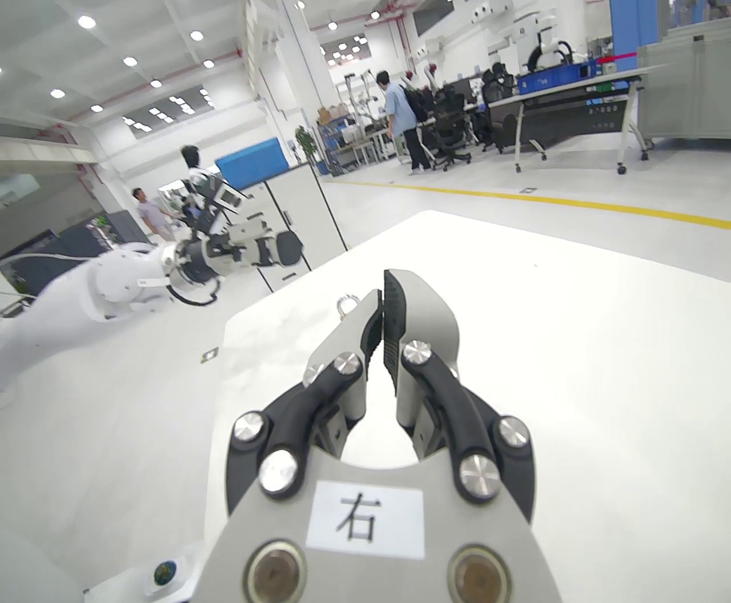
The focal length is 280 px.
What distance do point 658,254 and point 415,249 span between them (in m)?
1.50

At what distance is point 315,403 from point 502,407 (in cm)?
23.5

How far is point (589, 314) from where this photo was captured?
29.6 centimetres

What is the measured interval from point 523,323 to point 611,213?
6.575 ft

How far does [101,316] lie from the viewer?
0.38 m

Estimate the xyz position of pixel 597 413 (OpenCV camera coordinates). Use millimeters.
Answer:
(183, 107, 214)

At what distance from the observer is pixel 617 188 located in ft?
6.40

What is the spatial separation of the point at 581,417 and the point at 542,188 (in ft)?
8.98

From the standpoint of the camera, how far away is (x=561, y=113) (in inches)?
101.01

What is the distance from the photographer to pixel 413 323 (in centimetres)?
9.7

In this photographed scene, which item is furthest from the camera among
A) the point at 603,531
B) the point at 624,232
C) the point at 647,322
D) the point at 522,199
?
the point at 522,199

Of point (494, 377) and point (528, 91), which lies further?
point (528, 91)

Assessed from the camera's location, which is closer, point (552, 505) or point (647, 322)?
point (552, 505)

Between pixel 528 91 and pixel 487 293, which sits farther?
pixel 528 91

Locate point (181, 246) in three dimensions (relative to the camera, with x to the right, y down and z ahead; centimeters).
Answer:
(-27.6, -5.2, 38.9)

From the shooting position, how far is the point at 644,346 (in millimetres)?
243

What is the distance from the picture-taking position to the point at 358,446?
26.9 cm

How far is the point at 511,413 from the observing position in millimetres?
241

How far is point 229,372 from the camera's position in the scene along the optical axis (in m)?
0.48

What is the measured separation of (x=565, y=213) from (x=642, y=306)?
6.662ft

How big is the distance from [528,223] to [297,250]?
6.818 feet

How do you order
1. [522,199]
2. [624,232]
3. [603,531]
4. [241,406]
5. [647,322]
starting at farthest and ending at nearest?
1. [522,199]
2. [624,232]
3. [241,406]
4. [647,322]
5. [603,531]

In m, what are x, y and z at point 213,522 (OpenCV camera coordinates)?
(-0.161, 0.245, 0.256)
